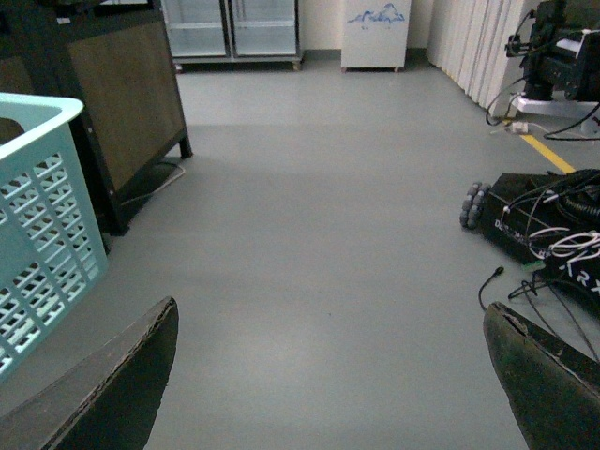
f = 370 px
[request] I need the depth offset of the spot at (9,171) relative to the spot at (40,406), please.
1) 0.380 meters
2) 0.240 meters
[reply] 2
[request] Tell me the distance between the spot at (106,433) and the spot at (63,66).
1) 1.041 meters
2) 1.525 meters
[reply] 1
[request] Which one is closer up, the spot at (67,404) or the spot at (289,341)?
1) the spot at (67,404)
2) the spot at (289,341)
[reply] 1
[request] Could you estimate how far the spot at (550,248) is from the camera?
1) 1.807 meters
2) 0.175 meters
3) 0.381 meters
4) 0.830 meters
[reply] 4
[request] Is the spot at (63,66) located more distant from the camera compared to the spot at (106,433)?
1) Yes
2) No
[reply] 1
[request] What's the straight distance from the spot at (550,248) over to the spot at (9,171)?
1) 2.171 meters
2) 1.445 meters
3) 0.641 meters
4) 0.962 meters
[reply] 4
